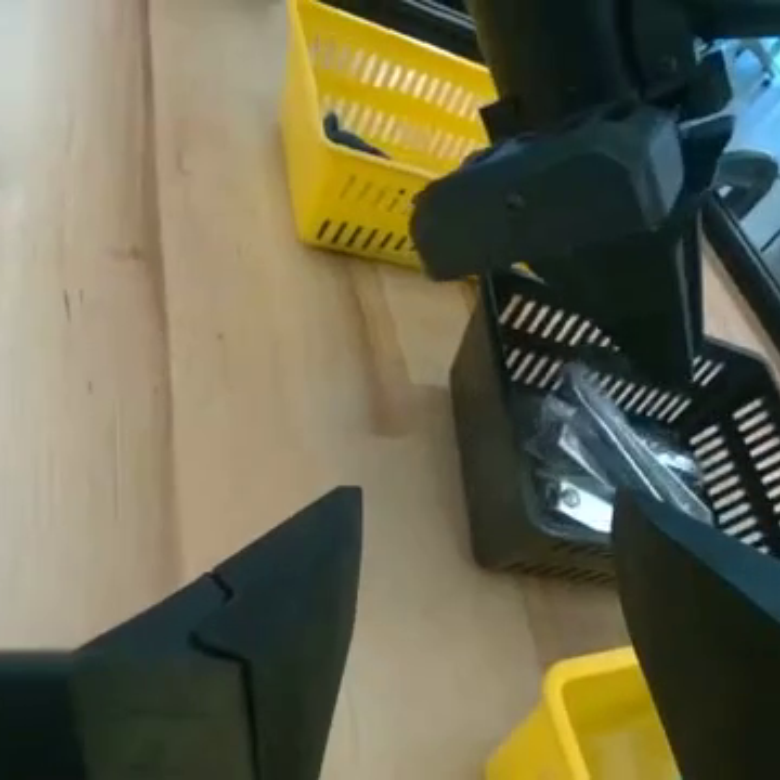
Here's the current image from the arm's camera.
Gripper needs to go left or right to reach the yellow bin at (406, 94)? left
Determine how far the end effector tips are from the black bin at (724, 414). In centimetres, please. around 24.8 cm
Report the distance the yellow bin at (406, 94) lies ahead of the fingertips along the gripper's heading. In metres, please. around 0.296 m
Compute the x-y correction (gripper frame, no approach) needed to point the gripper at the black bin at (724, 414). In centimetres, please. 12.2 cm to the right, 6.7 cm down
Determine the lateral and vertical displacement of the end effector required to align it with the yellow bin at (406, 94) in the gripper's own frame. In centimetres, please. 2.7 cm to the left, 7.4 cm up
